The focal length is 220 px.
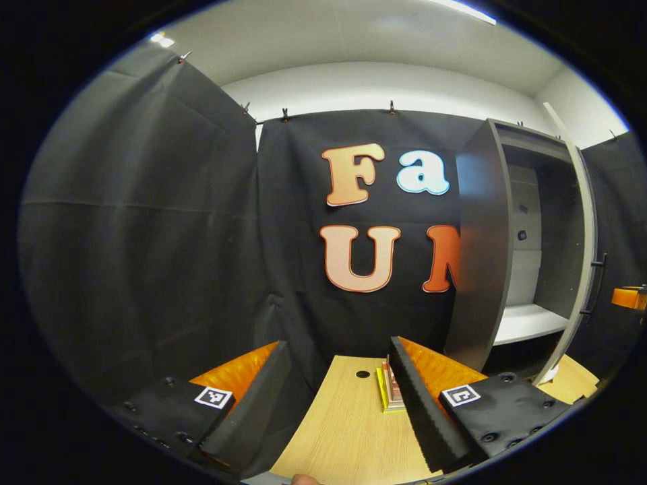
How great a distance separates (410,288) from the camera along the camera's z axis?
82.6 centimetres

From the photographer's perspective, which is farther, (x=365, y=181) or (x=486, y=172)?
(x=365, y=181)

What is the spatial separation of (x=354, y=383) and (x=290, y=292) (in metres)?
0.54

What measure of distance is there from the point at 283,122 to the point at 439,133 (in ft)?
2.78

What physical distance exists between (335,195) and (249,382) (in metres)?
0.92

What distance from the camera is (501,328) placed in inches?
16.06

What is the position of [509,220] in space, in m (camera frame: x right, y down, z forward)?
(0.408, -0.058, 0.341)

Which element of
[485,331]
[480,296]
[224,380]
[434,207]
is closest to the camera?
[224,380]

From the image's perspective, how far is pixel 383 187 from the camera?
88.8cm

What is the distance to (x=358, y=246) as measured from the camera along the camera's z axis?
0.90m

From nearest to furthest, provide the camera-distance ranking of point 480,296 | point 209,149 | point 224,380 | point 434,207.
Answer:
1. point 224,380
2. point 480,296
3. point 209,149
4. point 434,207

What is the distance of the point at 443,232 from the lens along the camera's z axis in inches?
30.59

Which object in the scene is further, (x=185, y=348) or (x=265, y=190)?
(x=265, y=190)

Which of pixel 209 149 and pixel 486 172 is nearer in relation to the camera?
pixel 486 172

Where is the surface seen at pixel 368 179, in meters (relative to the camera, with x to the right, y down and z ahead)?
(0.196, -0.320, 0.907)

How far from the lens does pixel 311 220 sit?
38.29 inches

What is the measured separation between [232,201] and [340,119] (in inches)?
28.46

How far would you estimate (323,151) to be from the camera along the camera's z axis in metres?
0.97

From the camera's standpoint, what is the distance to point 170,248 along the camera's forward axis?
50.4 centimetres

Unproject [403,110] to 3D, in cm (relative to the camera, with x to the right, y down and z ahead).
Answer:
(40.3, -79.4, 87.2)

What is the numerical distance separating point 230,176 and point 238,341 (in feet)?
2.49

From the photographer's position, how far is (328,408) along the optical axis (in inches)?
20.02

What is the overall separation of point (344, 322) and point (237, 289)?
0.50 meters
